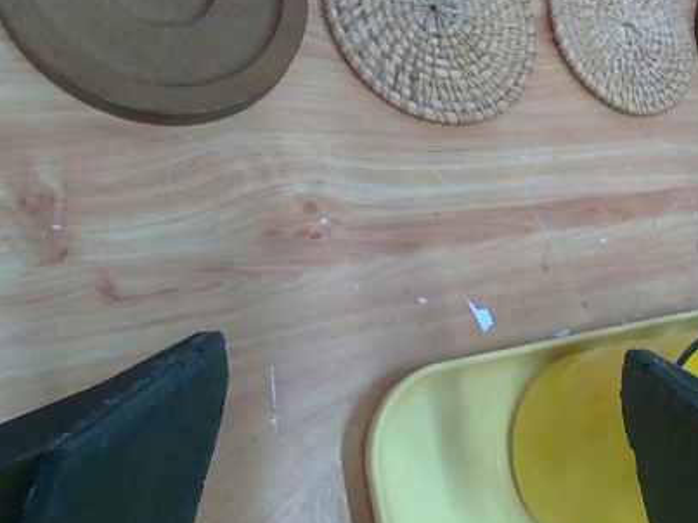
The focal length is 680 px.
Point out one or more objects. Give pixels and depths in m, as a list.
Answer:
- yellow tray [432, 510]: 0.252 m

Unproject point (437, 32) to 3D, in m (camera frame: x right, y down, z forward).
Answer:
(0.039, -0.101, 0.298)

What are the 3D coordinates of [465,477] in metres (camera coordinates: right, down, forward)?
(0.045, 0.084, 0.259)

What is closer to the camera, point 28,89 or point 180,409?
point 180,409

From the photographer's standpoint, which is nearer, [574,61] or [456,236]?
[456,236]

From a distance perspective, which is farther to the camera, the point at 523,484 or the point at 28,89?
the point at 523,484

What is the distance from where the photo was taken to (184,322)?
0.784ft

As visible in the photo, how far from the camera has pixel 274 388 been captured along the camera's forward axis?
245 millimetres

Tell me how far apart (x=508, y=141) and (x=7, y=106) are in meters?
0.197

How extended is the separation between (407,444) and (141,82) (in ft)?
0.528

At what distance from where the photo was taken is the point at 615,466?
209 mm

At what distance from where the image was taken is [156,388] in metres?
0.115

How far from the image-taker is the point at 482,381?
0.270 meters

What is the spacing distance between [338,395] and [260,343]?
35 mm

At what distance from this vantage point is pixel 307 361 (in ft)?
0.823

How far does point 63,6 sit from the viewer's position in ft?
0.784

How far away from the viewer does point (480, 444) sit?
26.5 cm

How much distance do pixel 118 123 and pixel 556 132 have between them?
0.193 metres
